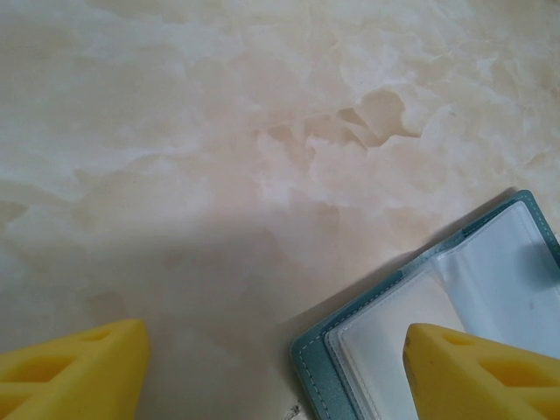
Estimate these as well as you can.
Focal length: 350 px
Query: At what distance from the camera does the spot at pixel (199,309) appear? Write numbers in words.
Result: Eleven centimetres.
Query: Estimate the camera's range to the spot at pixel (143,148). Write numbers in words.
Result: Twelve centimetres.
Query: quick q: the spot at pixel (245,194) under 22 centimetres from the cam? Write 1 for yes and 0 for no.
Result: 1
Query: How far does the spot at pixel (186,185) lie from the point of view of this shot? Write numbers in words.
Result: Twelve centimetres.
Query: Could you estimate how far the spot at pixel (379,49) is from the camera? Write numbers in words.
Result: Seventeen centimetres.
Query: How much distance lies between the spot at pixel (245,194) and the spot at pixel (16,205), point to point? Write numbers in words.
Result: Seven centimetres.
